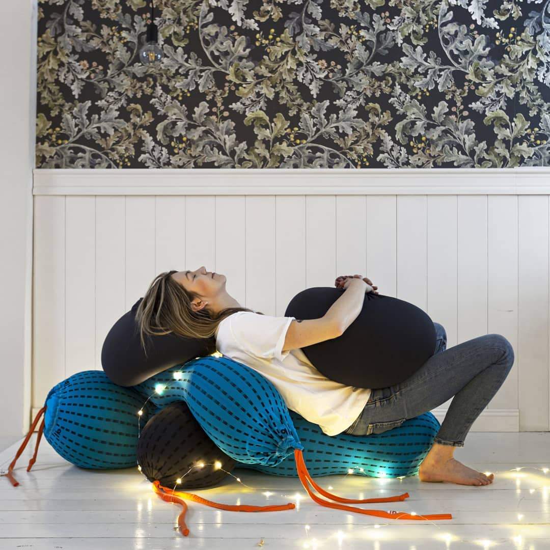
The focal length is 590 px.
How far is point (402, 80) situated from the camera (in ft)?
8.46

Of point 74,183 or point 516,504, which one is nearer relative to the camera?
point 516,504

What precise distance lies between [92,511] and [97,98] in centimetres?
177

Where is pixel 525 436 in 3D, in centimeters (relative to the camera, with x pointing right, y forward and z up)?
(106, 250, -68)

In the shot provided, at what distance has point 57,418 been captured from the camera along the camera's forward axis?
1.87m

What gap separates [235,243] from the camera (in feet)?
8.52

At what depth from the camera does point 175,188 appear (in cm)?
258

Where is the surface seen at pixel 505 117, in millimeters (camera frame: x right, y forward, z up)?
(1011, 2584, 691)

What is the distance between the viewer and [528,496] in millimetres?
1674

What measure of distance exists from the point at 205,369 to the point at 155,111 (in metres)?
1.36

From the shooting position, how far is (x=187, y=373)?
1775 millimetres

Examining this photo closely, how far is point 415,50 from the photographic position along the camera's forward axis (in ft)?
8.47

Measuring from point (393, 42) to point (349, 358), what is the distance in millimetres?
1555

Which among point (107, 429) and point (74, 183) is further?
point (74, 183)

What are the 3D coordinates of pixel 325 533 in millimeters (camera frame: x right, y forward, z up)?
(121, 1417, -622)

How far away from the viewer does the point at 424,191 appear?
8.41 ft

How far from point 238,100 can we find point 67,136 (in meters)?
0.77

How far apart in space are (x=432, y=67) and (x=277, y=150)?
2.53ft

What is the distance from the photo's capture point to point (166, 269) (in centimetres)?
261

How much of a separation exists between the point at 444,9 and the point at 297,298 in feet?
5.15

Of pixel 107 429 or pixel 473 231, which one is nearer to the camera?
pixel 107 429
